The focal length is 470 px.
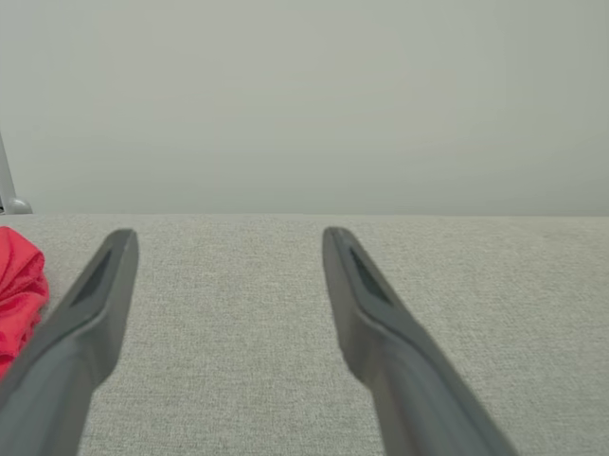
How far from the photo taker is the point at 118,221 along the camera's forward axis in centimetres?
44.9

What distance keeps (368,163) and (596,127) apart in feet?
0.97

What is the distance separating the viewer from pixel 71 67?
592mm

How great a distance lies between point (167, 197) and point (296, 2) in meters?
0.34

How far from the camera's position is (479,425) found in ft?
0.22

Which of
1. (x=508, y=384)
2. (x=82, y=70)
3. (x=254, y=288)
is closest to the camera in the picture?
(x=508, y=384)

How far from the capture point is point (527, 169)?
0.71 meters

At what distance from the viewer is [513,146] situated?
2.271 ft

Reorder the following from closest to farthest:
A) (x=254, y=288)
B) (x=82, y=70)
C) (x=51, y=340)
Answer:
1. (x=51, y=340)
2. (x=254, y=288)
3. (x=82, y=70)

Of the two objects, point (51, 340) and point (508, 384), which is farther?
point (508, 384)

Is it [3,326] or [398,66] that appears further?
[398,66]

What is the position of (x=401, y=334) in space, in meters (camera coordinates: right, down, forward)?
(0.015, 0.017, 0.079)

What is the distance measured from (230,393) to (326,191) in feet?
1.57

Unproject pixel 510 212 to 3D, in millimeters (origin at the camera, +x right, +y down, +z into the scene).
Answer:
(297, -24, 749)

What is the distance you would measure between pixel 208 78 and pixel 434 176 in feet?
1.15

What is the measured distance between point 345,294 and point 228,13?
1.872ft

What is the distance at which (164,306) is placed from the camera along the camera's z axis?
0.32 m

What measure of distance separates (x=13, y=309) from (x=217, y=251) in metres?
0.18

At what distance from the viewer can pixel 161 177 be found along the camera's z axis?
0.69 meters

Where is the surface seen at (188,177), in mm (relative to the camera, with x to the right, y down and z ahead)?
(-177, -78, 692)

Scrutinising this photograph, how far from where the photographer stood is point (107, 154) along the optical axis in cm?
66.5

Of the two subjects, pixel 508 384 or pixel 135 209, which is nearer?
pixel 508 384

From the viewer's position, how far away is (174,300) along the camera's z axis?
0.33 meters
